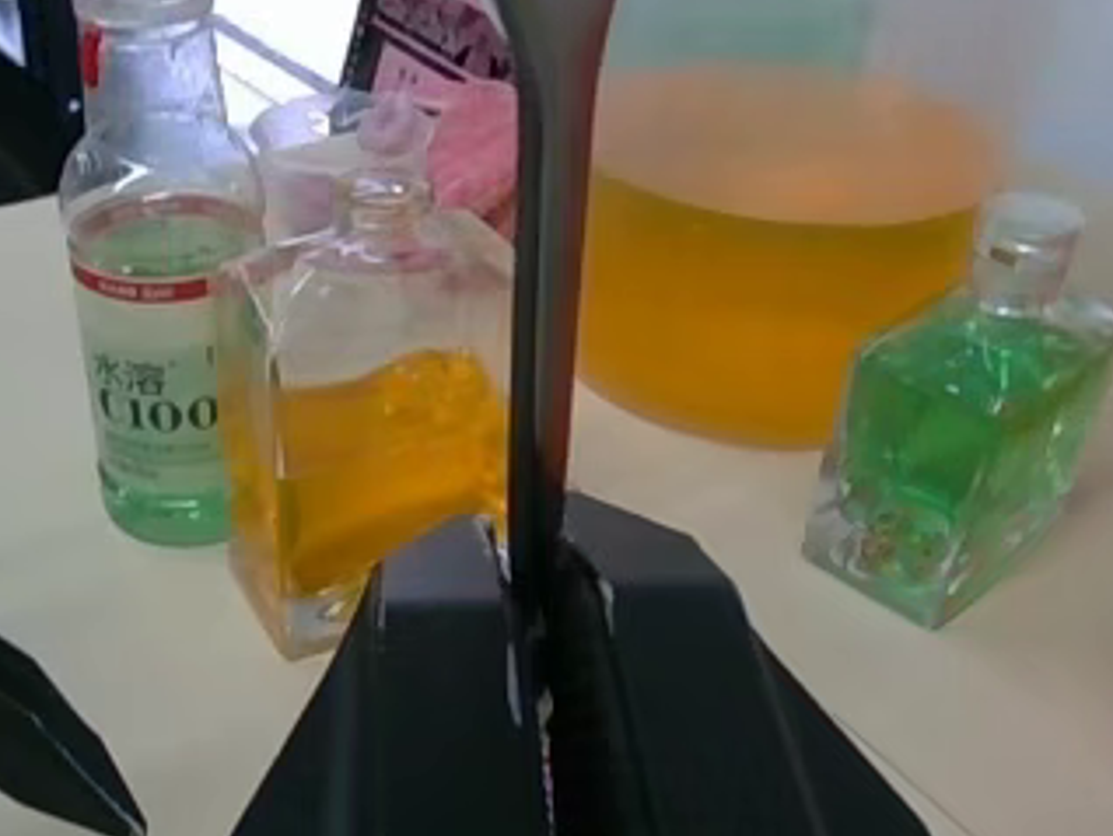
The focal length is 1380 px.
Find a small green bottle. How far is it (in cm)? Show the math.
Location: (971, 404)
Endpoints: (895, 607), (1046, 196)
Apparent size = √((1046 - 895)² + (607 - 196)²) = 438 px
Real size ≈ 13.8 cm
Depth = focal length × real size / apparent size = 1380 × 13.8 / 438 = 43.5 cm
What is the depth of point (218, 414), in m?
0.45
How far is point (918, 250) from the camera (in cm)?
48.8
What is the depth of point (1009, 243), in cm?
41.5
